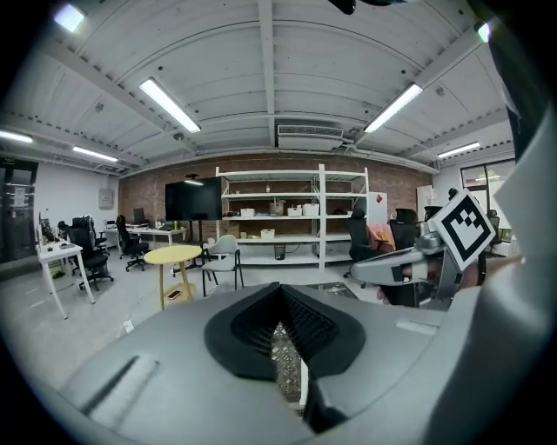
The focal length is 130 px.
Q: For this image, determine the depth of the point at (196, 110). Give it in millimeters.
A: The point at (196, 110) is at a depth of 1671mm.
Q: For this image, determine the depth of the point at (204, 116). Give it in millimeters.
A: The point at (204, 116) is at a depth of 1859mm.
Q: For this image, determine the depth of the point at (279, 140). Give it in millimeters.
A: The point at (279, 140) is at a depth of 2475mm.
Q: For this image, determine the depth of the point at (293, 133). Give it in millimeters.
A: The point at (293, 133) is at a depth of 2228mm.
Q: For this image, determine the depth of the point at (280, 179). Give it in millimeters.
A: The point at (280, 179) is at a depth of 2898mm.
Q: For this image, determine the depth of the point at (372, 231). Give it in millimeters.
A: The point at (372, 231) is at a depth of 2179mm.
